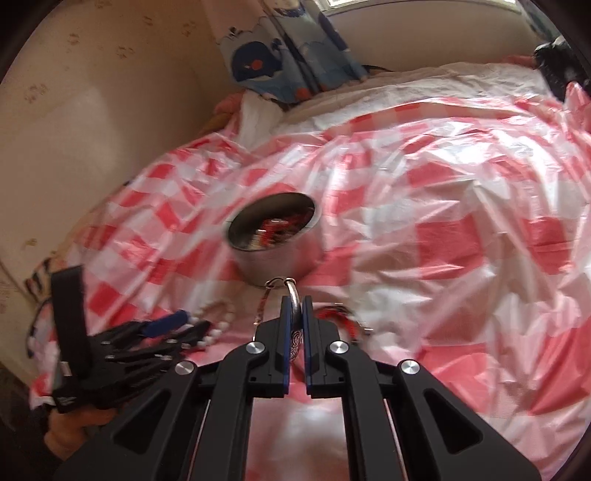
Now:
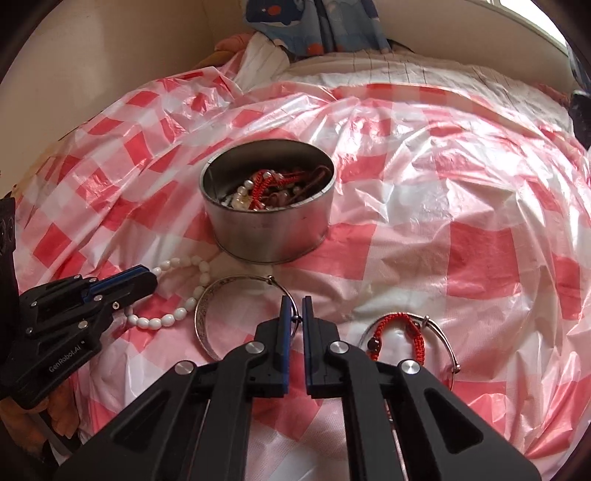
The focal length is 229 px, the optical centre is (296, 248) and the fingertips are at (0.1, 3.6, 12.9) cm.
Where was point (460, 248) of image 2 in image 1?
[427, 242]
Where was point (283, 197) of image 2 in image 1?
[286, 236]
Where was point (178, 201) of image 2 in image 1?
[210, 253]
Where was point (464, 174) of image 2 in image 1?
[431, 180]
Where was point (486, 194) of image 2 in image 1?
[449, 190]
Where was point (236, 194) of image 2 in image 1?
[252, 240]
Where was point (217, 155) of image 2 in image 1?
[236, 214]
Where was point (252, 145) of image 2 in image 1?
[260, 202]
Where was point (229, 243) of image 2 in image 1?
[252, 277]
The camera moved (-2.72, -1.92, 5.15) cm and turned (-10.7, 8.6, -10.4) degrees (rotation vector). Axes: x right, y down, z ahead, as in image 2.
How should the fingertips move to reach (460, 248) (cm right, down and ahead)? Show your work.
In image 1: (427, 242)
Lens distortion: too large to triangulate
Depth ≈ 12.6 cm
Right of the camera ≈ 11.1 cm
Down from the camera ≈ 0.0 cm
From the fingertips = (right, down, depth) − fingertips = (11.1, 0.0, 12.6) − (0.1, 3.6, 12.9) = (11.0, -3.6, -0.3) cm
Would closing now pinch that exact spot? no
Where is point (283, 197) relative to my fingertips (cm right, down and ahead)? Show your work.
In image 1: (286, 236)
Lens distortion: small
Without the rotation = (286, 236) rotated by (10.7, -8.6, 10.4) degrees = (257, 187)
Disparity in x = 257 − 283 = -26 px
Pixels from centre = 257 − 296 = -39 px
Depth = (focal length × move right − pixels from centre × move ahead) / disparity = (229 × (-2.72) − (-39) × 5.15) / (-26) = (-622.88 − (-200.85)) / (-26) = -422.03 / (-26) = 16.2 cm
Right of the camera = (x − centre x) × depth / focal length = (283 − 296) × 16.2 / 229 = -0.9 cm
Down from the camera = (y − centre y) × depth / focal length = (197 − 248) × 16.2 / 229 = -3.6 cm
From the fingertips = (right, down, depth) − fingertips = (-0.9, -3.6, 16.2) − (0.1, 3.6, 12.9) = (-1.0, -7.2, 3.3) cm
Would closing now pinch that exact spot? no
